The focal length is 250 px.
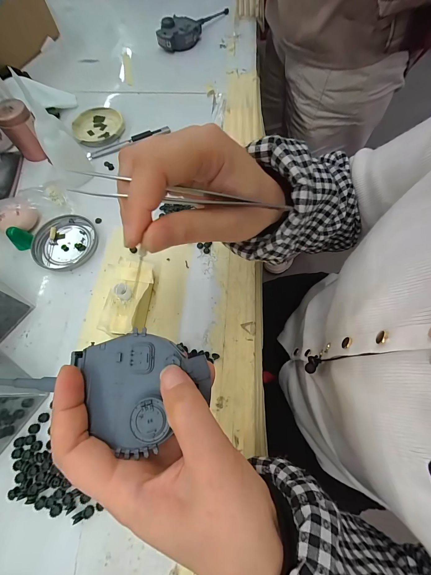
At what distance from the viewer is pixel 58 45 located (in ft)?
1.715

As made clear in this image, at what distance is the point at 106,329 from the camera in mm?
243

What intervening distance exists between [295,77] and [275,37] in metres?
0.095

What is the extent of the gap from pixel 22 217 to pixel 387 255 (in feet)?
1.334

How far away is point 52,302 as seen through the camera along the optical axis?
295 mm

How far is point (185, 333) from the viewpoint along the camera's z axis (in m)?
0.278

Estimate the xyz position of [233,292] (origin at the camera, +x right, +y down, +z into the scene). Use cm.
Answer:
(2.1, 0.6, 29.6)

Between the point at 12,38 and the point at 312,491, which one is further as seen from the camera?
the point at 12,38

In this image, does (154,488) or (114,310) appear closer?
(154,488)

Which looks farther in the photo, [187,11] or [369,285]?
[187,11]

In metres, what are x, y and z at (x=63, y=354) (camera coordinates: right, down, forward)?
(-0.166, 0.073, 0.273)

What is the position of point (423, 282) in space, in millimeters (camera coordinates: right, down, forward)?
(143, -3, 172)

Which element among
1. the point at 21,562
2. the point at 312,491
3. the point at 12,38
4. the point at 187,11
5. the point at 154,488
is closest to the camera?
the point at 154,488

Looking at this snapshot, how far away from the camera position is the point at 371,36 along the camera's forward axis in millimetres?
415

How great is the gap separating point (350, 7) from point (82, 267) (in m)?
0.574

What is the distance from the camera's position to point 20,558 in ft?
0.669

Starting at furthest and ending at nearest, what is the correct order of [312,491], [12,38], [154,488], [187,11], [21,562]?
[187,11] → [12,38] → [21,562] → [312,491] → [154,488]

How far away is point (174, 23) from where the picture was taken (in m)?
0.479

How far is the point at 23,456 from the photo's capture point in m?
0.233

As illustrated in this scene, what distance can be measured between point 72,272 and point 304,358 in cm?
31.1

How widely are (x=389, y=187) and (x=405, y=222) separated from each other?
0.213 feet

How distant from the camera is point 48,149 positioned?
0.319m

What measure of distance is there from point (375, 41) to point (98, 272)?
22.84 inches
